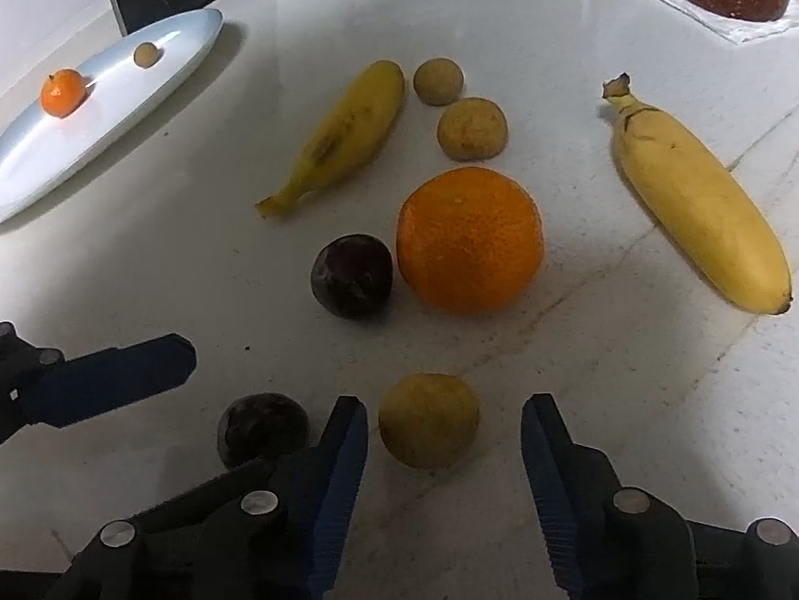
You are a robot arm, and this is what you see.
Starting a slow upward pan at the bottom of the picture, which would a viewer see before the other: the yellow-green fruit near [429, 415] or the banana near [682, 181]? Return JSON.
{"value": "the yellow-green fruit"}

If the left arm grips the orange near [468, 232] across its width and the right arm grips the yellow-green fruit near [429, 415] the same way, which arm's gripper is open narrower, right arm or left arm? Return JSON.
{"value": "right arm"}

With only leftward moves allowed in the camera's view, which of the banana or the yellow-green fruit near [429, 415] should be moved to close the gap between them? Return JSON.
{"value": "the banana"}

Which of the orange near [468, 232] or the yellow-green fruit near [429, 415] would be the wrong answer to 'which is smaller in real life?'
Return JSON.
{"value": "the orange"}

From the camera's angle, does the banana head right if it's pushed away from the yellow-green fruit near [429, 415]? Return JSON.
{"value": "yes"}

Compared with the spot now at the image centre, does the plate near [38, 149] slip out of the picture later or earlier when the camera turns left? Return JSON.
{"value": "later"}

